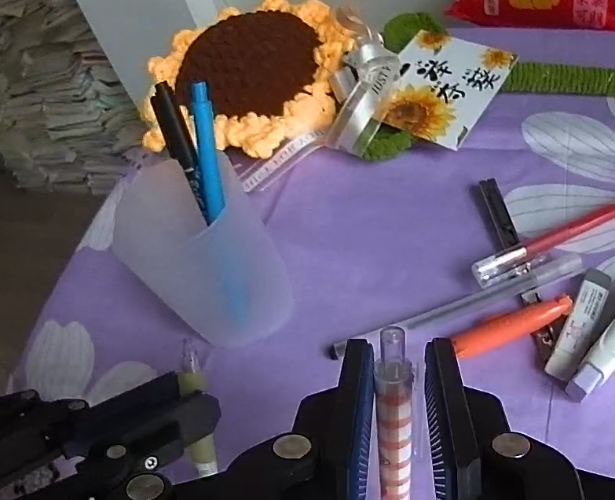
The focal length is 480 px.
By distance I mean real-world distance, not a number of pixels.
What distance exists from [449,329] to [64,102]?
1.191m

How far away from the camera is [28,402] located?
0.548ft

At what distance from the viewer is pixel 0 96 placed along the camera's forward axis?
1195 millimetres

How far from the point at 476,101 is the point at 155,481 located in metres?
0.314

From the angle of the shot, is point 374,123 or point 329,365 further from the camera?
point 374,123

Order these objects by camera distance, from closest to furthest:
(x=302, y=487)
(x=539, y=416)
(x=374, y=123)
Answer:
1. (x=302, y=487)
2. (x=539, y=416)
3. (x=374, y=123)

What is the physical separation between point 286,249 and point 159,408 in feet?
0.563

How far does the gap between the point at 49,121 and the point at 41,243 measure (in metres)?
0.382

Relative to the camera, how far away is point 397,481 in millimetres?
130

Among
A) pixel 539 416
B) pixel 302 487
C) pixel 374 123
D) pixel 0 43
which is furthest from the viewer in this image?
pixel 0 43

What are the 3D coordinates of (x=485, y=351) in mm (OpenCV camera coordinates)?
(91, 53, 234)

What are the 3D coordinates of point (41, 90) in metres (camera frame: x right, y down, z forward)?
(-0.729, -0.402, 1.105)

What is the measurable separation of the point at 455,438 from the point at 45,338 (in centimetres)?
36.4

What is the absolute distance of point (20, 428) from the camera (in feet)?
0.485

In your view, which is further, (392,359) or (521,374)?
(521,374)

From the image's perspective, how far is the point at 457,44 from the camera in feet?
1.142

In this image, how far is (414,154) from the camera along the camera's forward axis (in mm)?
331

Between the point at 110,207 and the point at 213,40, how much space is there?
0.174m

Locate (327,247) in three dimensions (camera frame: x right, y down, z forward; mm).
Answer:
(13, -2, 311)

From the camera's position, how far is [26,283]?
1273 mm

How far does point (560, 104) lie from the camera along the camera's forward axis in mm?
320

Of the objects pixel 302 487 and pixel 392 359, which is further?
pixel 392 359

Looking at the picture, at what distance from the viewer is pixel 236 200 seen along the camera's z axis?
228mm
